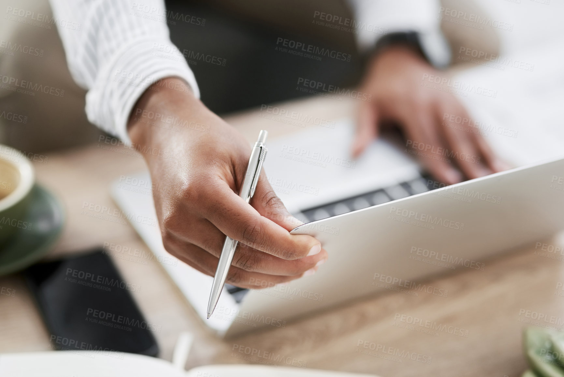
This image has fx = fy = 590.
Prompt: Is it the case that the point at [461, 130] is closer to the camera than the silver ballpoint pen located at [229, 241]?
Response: no

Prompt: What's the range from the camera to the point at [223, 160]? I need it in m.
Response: 0.385 m

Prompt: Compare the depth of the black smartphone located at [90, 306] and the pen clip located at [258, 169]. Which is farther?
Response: the black smartphone

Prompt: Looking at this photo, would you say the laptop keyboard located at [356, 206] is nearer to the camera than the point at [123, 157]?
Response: yes

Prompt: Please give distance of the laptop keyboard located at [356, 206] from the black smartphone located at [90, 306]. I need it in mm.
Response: 251 mm

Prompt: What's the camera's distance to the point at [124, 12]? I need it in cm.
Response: 46.7 cm

